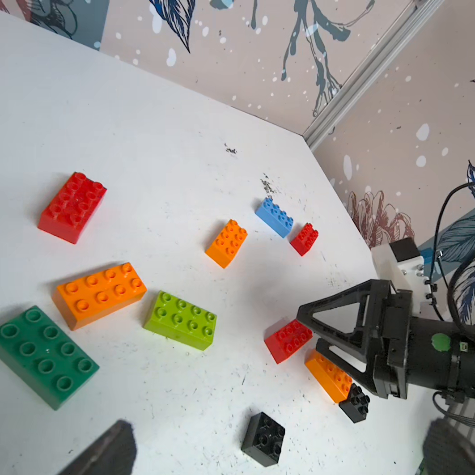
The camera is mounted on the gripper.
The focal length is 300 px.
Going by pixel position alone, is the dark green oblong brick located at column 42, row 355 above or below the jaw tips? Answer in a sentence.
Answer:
In the shot, the dark green oblong brick located at column 42, row 355 is above the jaw tips.
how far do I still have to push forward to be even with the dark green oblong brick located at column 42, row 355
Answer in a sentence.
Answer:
For the fingertips to be even with the dark green oblong brick located at column 42, row 355, the arm must advance 96mm.
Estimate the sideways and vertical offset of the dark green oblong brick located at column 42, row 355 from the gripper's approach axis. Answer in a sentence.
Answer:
In the gripper's own frame, pointing the fingers straight at the dark green oblong brick located at column 42, row 355 calls for a shift of 163mm left and 59mm down.
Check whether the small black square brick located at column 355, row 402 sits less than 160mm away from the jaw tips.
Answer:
No
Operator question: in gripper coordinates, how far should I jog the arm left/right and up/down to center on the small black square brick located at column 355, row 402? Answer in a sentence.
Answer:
The in-plane displacement from the gripper axis to the small black square brick located at column 355, row 402 amounts to 98mm right and 236mm down.
